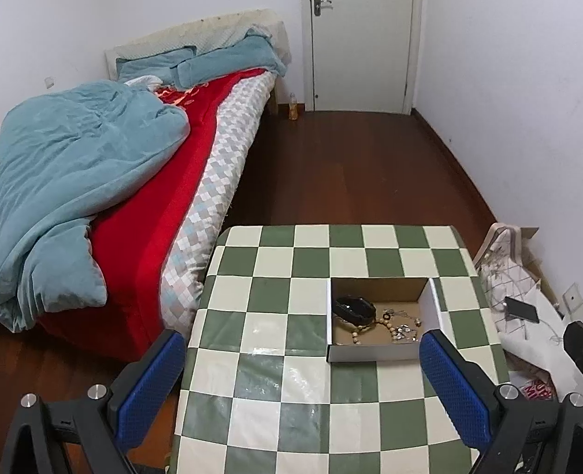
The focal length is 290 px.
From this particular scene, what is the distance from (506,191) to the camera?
1.055 m

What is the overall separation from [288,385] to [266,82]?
5.424 ft

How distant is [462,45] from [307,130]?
1.289 meters

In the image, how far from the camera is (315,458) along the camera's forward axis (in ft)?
1.044

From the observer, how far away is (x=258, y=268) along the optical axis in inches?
22.64

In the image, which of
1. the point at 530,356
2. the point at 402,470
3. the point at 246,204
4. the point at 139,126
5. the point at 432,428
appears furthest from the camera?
the point at 246,204

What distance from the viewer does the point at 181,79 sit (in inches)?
65.27

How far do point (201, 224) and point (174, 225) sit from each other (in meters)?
0.073

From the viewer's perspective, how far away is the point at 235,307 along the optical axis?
1.686ft

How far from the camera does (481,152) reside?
1252 millimetres

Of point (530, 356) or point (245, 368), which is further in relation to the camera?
point (530, 356)

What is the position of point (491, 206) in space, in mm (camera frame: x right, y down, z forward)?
(1028, -170, 1195)

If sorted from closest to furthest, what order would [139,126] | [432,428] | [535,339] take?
[432,428], [535,339], [139,126]

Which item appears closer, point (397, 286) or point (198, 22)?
point (397, 286)

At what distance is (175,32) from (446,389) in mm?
2579

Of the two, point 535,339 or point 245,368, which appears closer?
point 245,368

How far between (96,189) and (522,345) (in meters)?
1.247

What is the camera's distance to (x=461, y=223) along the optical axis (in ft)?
4.178

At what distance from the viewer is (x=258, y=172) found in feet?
5.435

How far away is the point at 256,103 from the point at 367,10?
4.406ft

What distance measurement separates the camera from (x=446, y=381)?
0.081m

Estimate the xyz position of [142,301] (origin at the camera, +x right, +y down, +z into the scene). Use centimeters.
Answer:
(-30.8, 12.9, 51.7)

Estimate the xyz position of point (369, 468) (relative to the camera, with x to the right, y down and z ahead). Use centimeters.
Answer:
(10.9, 33.2, 29.8)
